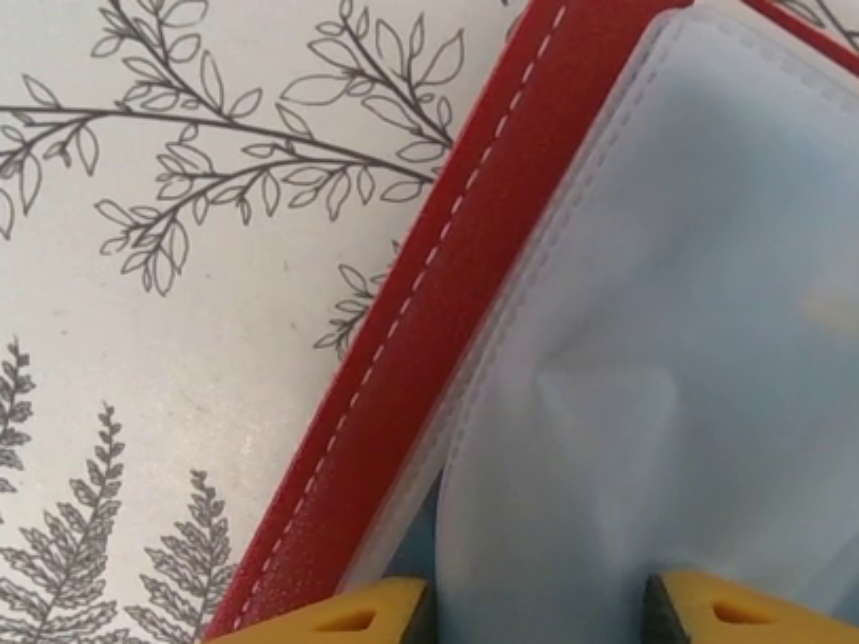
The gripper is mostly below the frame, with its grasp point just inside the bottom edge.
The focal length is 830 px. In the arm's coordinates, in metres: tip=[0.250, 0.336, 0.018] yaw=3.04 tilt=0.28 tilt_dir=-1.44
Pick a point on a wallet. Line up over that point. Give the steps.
Wallet: pixel (727, 311)
Spot straight below the gripper: (543, 618)
Gap right in the image ≈ 0.020 m
Gap up in the image ≈ 0.035 m
Image right, in the arm's axes = (cos(yaw), sin(yaw)) = (cos(3.04), sin(3.04)) = (-0.995, 0.101)
Image up, in the arm's axes = (-sin(yaw), cos(yaw)) = (-0.101, -0.995)
Move = gap right × image right + gap up × image up = 0.020 × (-0.995, 0.101) + 0.035 × (-0.101, -0.995) = (-0.023, -0.033) m
Target = tip + move = (0.250, 0.336) + (-0.023, -0.033) = (0.227, 0.303) m
Distance to move = √((-0.023)² + (-0.033)²) = 0.040 m
Lined up already (within 0.02 m)? 0.040 ≥ 0.02, so no
